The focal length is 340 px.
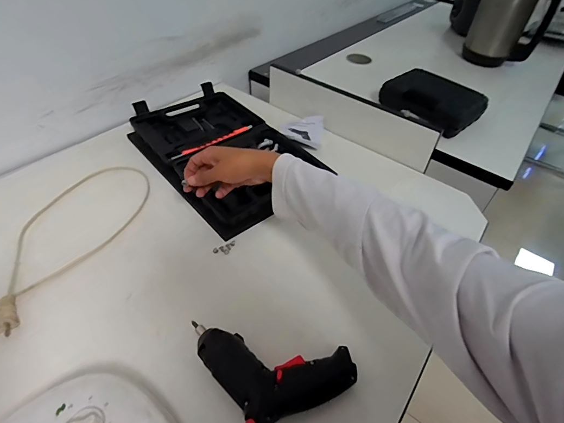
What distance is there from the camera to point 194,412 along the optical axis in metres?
0.359

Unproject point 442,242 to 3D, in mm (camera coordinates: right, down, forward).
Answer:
(152, 30, 311)

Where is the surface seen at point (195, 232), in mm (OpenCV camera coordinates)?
(-129, 31, 530)

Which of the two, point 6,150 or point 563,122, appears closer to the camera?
point 6,150

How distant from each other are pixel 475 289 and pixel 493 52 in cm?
116.7

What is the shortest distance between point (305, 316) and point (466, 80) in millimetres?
1118

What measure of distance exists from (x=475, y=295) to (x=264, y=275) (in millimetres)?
275

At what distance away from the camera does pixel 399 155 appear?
2.217 feet

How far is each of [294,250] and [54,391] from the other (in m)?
0.302

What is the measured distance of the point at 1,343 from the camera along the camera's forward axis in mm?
408

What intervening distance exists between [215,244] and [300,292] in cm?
14.9

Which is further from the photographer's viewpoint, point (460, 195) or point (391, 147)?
point (391, 147)

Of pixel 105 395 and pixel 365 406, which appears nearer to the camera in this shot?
pixel 105 395

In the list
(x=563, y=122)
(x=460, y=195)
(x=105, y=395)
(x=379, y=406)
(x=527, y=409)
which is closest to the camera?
(x=527, y=409)

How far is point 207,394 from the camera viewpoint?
37.3 cm

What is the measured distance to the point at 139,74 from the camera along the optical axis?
77.0 cm

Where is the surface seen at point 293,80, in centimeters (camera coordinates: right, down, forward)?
(2.7, -28.2, 73.0)

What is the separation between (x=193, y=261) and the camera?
50.3 cm

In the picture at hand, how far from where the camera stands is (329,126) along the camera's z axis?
0.735 metres

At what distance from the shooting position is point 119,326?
443 mm

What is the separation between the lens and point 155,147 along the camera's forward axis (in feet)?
2.067

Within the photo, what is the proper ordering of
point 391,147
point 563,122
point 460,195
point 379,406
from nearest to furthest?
point 379,406 → point 460,195 → point 391,147 → point 563,122

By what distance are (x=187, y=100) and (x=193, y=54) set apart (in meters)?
0.161
